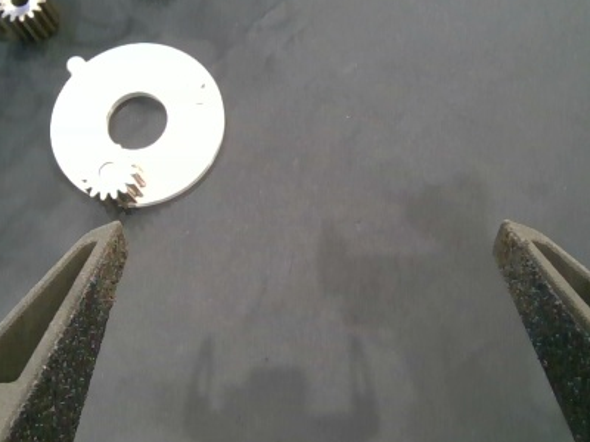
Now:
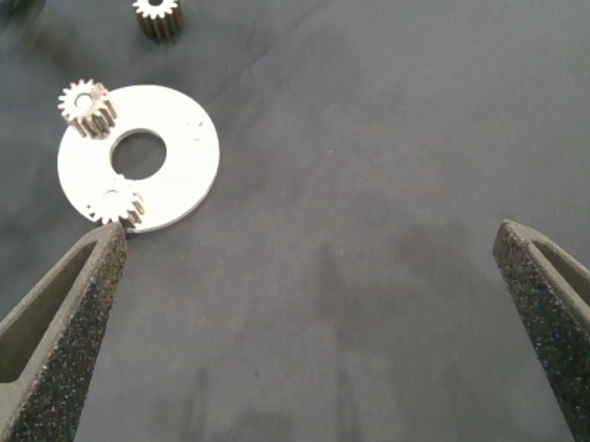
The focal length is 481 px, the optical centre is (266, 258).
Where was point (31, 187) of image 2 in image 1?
[24, 158]
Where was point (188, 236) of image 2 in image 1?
[192, 210]
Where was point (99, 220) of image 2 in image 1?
[97, 195]
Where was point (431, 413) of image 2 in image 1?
[451, 401]
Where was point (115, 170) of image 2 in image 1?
[113, 138]
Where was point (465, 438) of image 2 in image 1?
[487, 428]
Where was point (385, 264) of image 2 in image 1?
[405, 241]
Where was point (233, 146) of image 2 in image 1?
[240, 111]
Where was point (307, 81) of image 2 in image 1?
[322, 37]
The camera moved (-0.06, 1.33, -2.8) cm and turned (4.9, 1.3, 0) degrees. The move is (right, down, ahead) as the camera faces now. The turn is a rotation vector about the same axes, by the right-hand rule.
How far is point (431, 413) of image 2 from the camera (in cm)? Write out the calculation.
Match in image 1: (451, 401)
Lens distortion: small
Without the rotation = (451, 401) rotated by (-4.9, -1.3, 0) degrees = (444, 446)
Parallax in y = 446 - 413 = 33 px
Pixels from centre = 446 - 258 = 188 px
Depth = (focal length * move down - pixels from centre * move ahead) / parallax = (481 * 1.33 - 188 * (-2.8)) / 33 = (639.73 - (-526.4)) / 33 = 1166.13 / 33 = 35.3 cm
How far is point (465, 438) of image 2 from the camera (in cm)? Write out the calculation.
Match in image 1: (487, 428)
Lens distortion: small
Without the rotation = (487, 428) rotated by (-4.9, -1.3, 0) degrees = (481, 474)
Parallax in y = 474 - 438 = 36 px
Pixels from centre = 474 - 258 = 216 px
Depth = (focal length * move down - pixels from centre * move ahead) / parallax = (481 * 1.33 - 216 * (-2.8)) / 36 = (639.73 - (-604.8)) / 36 = 1244.53 / 36 = 34.6 cm
